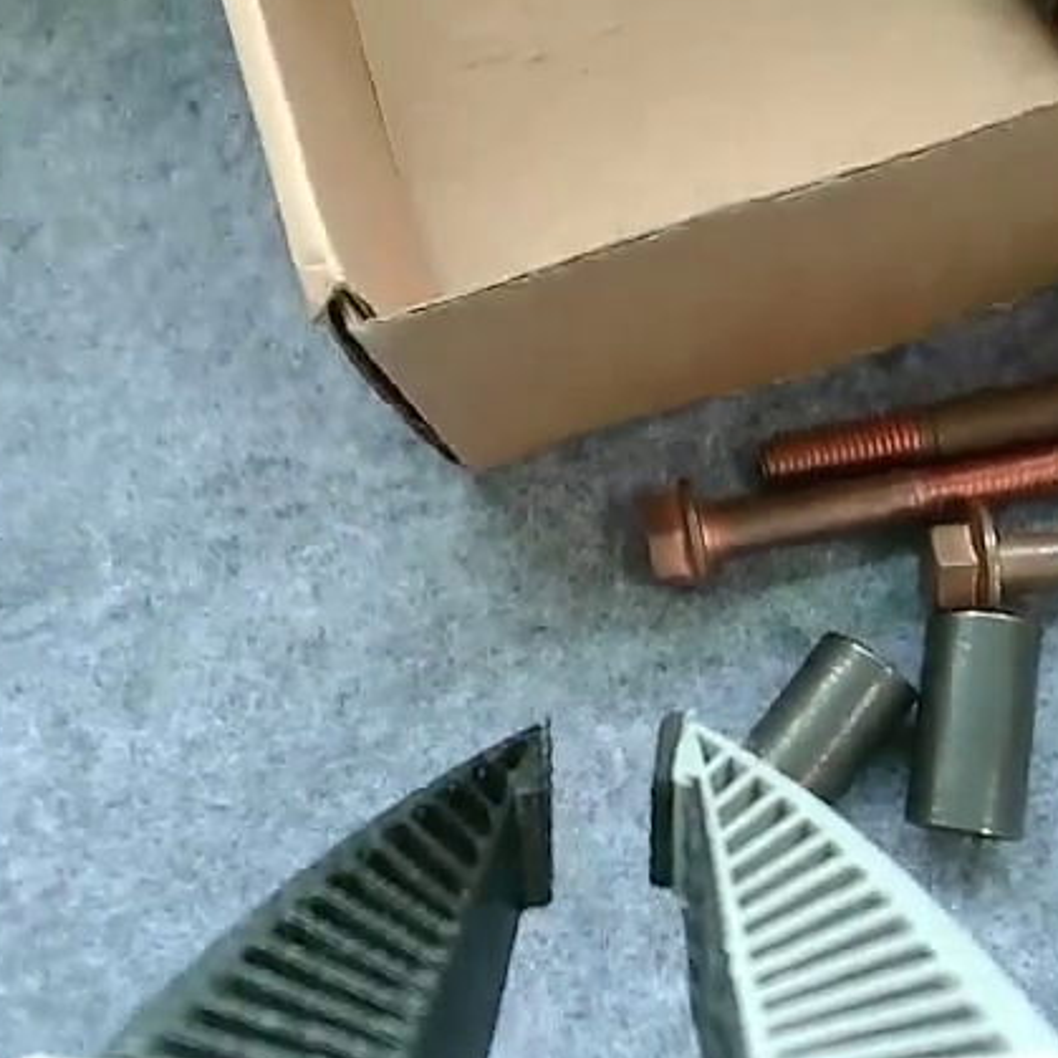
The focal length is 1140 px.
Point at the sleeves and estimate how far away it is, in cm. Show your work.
Location: (980, 718)
Edge pixels: (963, 833), (988, 612)
Apparent size = √((988 − 963)² + (833 − 612)²) = 222 px
Actual size ≈ 3.3 cm
Distance = focal length × actual size / apparent size = 1140 × 3.3 / 222 = 16.9 cm
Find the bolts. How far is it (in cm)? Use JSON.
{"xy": [862, 508], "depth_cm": 18.8}
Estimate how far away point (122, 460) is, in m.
0.224
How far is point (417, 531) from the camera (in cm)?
21.0
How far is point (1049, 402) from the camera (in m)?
0.186
